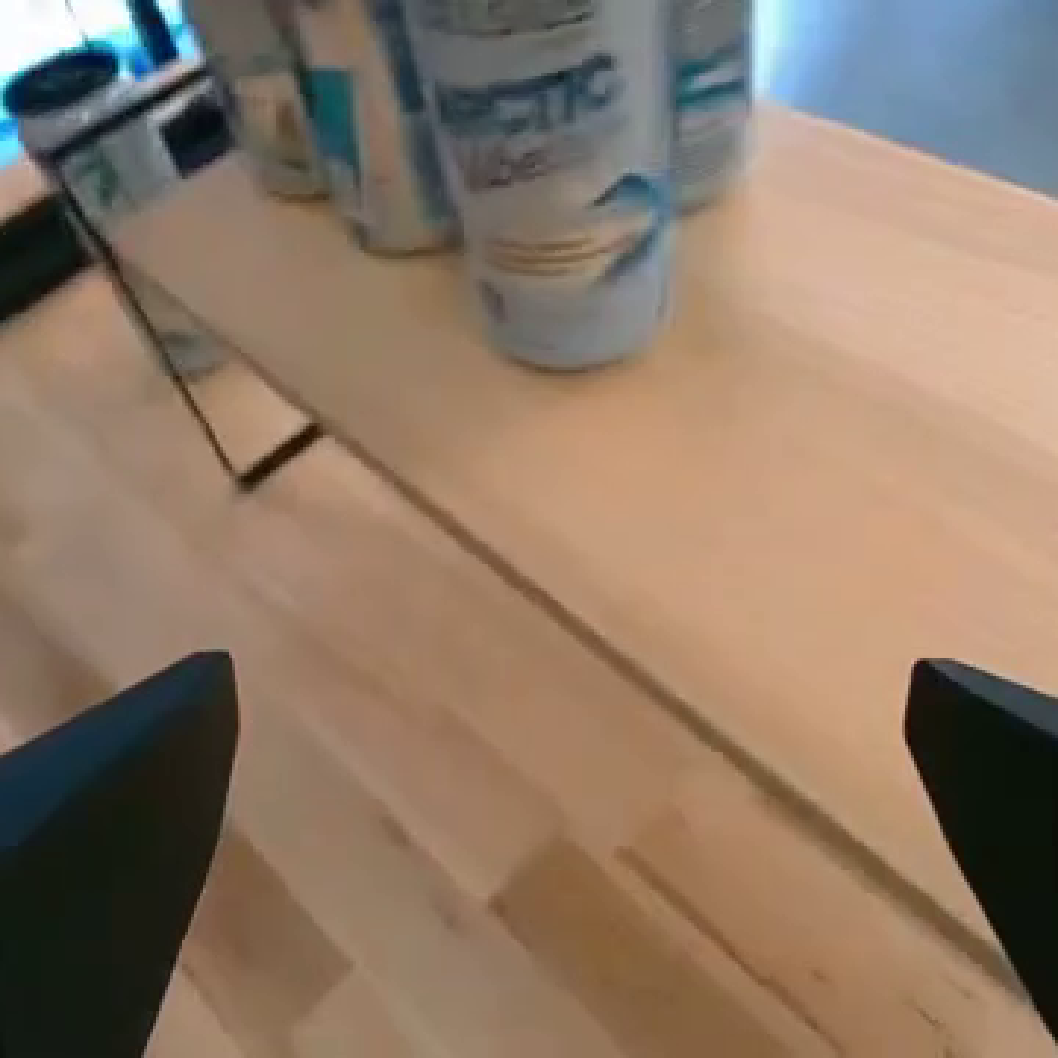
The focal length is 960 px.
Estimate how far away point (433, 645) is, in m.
0.396
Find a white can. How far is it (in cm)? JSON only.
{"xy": [542, 69], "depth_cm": 21.2}
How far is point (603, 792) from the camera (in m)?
0.347
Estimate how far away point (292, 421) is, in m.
0.490
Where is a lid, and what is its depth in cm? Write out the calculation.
Pixel: (72, 74)
Edge pixels: (6, 109), (114, 55)
Size in the image = sqrt((114 - 6)^2 + (109 - 55)^2) = 121 px
True size ≈ 5.3 cm
Distance from the camera = focal length * true size / size in the image = 960 * 5.3 / 121 = 42.0 cm
